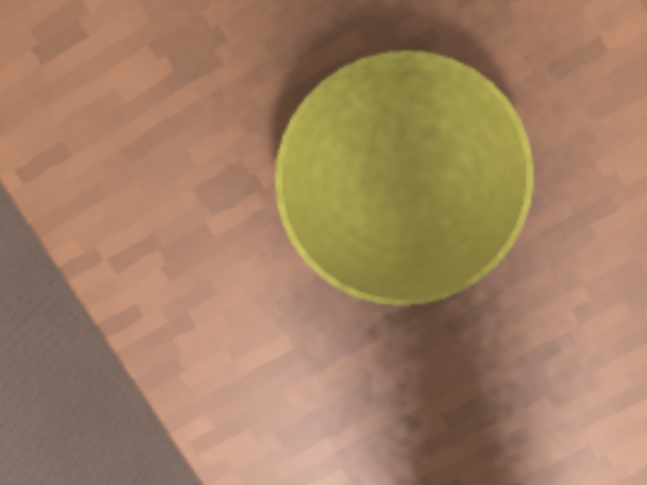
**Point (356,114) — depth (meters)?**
approximately 0.42 m

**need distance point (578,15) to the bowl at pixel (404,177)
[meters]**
approximately 0.11 m

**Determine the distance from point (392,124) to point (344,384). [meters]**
approximately 0.13 m

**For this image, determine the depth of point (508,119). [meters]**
approximately 0.41 m

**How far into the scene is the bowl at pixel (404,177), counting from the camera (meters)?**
approximately 0.43 m

